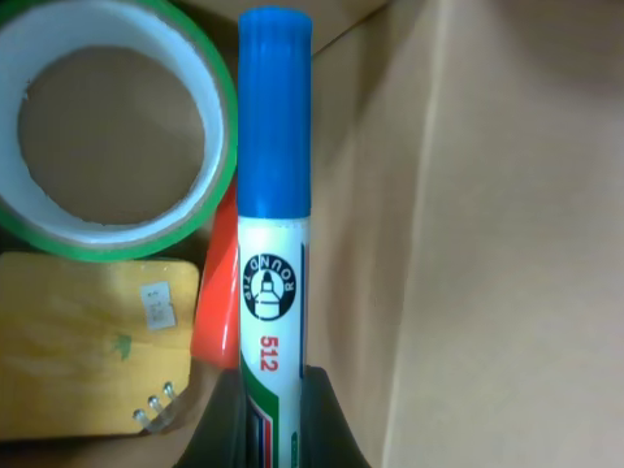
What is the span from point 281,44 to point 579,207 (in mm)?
112

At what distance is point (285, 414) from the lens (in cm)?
8.1

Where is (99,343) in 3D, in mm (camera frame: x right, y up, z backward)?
(-91, -47, -173)

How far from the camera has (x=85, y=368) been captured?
173 mm

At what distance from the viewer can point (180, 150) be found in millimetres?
187

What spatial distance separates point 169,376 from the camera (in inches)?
7.29

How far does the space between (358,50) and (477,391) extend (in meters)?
0.124

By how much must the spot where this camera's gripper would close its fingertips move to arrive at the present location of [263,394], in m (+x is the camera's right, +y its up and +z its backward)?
(-0.001, 0.004, 0.014)

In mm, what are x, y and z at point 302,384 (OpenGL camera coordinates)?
(-2, -29, -83)

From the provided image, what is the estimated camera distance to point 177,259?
0.181 meters

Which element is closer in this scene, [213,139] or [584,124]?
[584,124]

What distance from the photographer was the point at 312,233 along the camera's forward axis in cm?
18.9

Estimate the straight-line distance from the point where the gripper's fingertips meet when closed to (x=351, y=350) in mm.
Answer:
58

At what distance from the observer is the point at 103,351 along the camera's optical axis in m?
0.174

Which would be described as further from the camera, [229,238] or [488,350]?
[229,238]

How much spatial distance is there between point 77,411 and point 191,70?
151mm

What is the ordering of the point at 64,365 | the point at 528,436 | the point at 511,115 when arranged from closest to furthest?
the point at 511,115
the point at 528,436
the point at 64,365

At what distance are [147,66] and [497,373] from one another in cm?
17.8

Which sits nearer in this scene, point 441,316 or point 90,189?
point 441,316

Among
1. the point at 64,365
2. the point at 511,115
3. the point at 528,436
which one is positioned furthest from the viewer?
the point at 64,365

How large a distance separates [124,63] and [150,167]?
0.045 meters

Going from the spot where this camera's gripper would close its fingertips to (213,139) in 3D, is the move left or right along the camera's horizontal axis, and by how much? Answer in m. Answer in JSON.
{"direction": "left", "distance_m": 0.030}

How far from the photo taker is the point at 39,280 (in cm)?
16.0

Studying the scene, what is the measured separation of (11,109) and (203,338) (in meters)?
0.118

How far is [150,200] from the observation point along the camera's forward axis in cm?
18.4

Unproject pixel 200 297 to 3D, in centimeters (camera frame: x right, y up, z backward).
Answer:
(-4.7, -2.7, -17.5)

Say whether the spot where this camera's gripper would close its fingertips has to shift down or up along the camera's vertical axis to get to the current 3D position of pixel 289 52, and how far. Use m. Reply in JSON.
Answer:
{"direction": "up", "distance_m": 0.069}
